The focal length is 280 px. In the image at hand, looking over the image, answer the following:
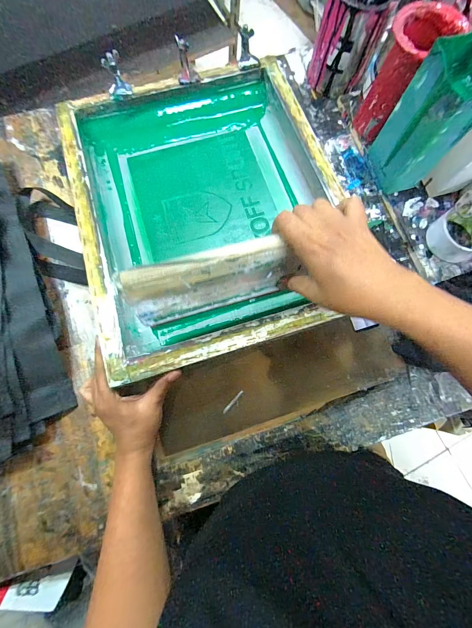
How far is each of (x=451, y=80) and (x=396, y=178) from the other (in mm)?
144

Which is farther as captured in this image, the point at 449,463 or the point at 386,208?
the point at 449,463

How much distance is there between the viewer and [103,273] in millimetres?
394

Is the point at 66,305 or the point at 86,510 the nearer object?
the point at 86,510

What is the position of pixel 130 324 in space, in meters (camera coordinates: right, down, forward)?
(-0.153, 0.016, 0.408)

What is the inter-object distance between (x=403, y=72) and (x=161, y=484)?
69.2cm

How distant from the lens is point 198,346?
367 millimetres

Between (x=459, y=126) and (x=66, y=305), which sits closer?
(x=459, y=126)

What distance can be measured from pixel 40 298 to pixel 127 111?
0.356m

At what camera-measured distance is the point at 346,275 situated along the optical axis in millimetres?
256

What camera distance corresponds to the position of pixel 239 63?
509 millimetres

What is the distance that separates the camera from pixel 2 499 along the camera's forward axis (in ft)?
1.318

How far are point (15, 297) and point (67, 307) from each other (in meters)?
0.071

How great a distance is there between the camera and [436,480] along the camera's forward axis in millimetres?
1233

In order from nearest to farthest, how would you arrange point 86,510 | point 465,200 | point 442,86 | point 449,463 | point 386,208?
point 442,86 < point 86,510 < point 465,200 < point 386,208 < point 449,463

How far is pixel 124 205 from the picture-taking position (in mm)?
475

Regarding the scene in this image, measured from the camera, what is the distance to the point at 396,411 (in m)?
0.443

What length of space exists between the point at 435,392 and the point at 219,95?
64.1 centimetres

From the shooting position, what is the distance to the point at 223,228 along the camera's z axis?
463 millimetres

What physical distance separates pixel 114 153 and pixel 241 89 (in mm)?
263

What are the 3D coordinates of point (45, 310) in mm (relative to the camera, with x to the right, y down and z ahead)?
(-301, -5, 446)

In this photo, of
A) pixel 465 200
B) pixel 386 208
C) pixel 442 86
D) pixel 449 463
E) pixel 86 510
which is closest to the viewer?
pixel 442 86

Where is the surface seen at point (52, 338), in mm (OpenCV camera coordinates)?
(-284, 38, 437)
